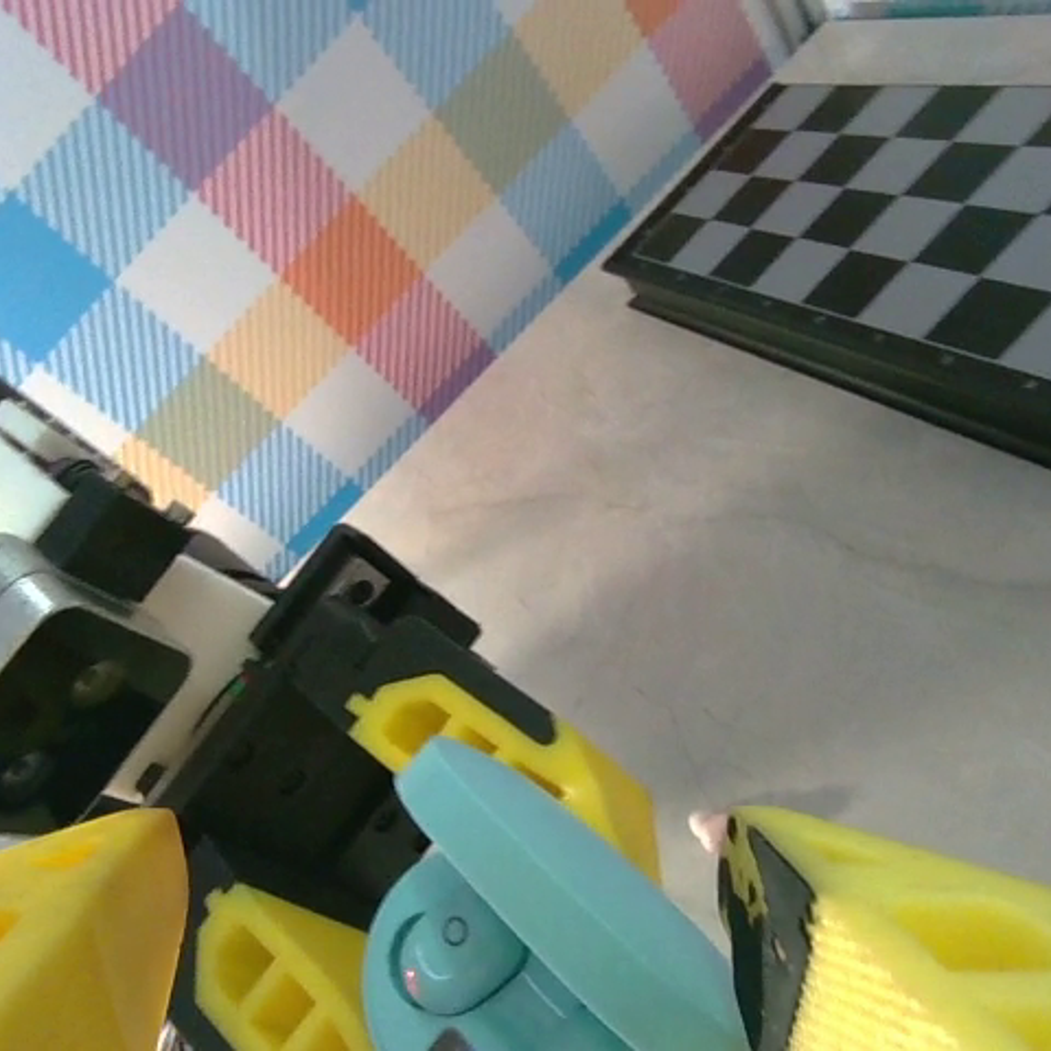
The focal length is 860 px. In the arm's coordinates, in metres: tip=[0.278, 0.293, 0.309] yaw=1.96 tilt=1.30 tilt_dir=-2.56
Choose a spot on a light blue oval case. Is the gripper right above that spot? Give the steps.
Light blue oval case: pixel (601, 962)
Spot straight below the gripper: (507, 886)
Error right in the picture ≈ 0.008 m
Error up in the picture ≈ -0.009 m
Picture right, in the arm's axes = (cos(yaw), sin(yaw)) = (cos(1.96), sin(1.96)) = (-0.379, 0.925)
Picture up, in the arm's axes = (-sin(yaw), cos(yaw)) = (-0.925, -0.379)
Move = error right × picture right + error up × picture up = 0.008 × (-0.379, 0.925) + (-0.009) × (-0.925, -0.379) = (0.005, 0.011) m
Target = tip + move = (0.278, 0.293) + (0.005, 0.011) = (0.283, 0.304) m
Distance to move = √(0.005² + 0.011²) = 0.012 m
Lined up (within 0.02 m)? 0.012 < 0.02, so yes
